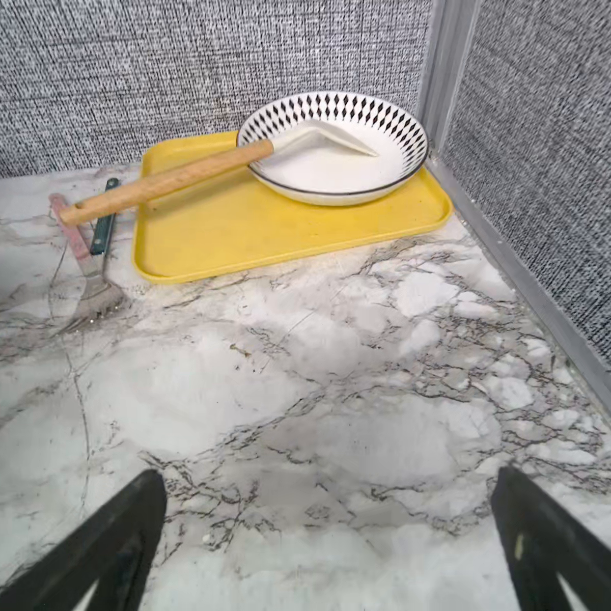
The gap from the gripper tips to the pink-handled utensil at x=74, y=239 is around thirty-four centimetres.
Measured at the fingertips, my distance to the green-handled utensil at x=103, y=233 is thirty-three centimetres.
